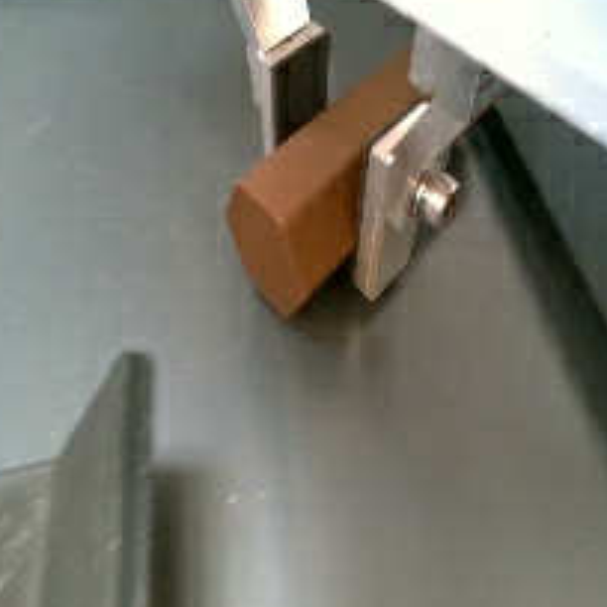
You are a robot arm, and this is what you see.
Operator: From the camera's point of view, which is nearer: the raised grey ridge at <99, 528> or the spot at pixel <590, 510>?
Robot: raised grey ridge at <99, 528>
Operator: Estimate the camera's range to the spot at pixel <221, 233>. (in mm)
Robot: 158
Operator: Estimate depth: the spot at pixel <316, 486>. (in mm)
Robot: 117
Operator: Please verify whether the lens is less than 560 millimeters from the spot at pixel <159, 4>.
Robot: yes
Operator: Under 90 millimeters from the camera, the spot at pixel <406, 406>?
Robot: no
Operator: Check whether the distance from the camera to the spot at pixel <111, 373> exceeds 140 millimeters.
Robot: no
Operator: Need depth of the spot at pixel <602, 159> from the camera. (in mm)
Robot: 141
